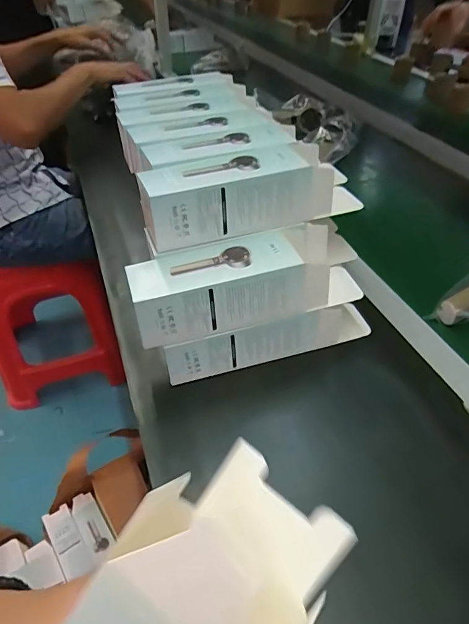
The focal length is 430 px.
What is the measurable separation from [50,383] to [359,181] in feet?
5.01

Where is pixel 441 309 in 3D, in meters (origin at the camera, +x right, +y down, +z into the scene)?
(0.239, -0.003, 0.496)

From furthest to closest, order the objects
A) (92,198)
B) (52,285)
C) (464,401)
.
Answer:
(52,285)
(92,198)
(464,401)

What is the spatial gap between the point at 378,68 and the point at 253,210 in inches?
58.44

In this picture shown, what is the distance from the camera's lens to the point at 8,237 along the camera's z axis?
96.2 centimetres

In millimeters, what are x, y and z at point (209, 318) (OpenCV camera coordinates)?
(-23, 6, 398)

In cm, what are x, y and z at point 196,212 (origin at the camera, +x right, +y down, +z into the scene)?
(-3.5, -9.2, 39.9)

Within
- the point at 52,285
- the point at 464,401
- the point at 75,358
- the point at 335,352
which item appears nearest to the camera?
the point at 464,401

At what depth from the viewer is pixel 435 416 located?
1.364 feet

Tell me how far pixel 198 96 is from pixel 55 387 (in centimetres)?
104.4

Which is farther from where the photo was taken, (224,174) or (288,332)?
(288,332)

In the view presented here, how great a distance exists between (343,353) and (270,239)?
151 millimetres

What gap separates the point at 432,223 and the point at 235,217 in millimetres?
1885

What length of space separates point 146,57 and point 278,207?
104.8cm

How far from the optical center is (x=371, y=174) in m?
1.91

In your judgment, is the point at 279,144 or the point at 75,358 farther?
the point at 75,358

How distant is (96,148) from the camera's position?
44.02 inches

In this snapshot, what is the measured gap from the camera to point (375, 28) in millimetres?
1533

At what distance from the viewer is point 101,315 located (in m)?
1.18

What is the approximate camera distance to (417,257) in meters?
2.13

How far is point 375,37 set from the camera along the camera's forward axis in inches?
61.09

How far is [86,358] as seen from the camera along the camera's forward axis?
4.272 feet
